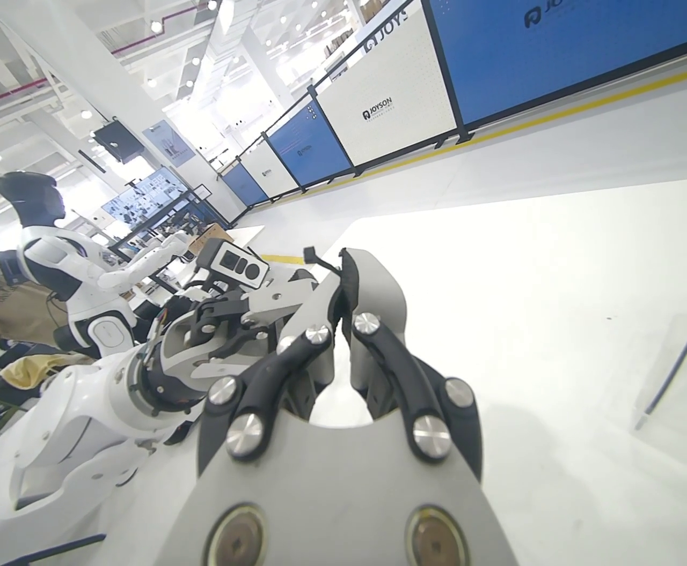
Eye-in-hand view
the spot at (x=383, y=181) distance from lens: 2.61 meters
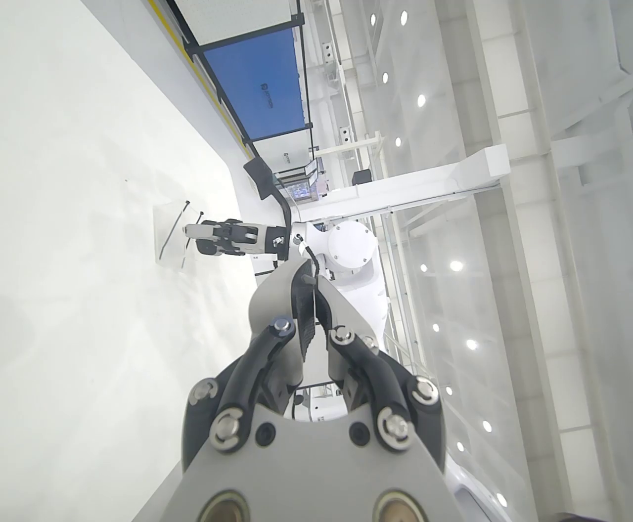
the stand @ (x=165, y=233) distance from lens: 0.34 meters
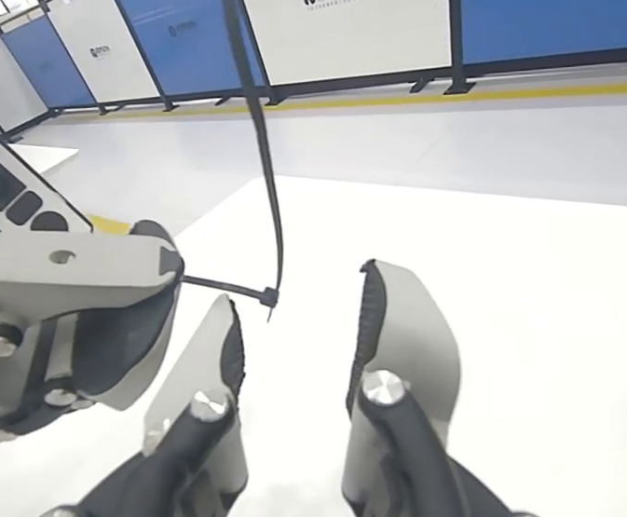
the spot at (x=511, y=179) distance from lens: 1.65 meters
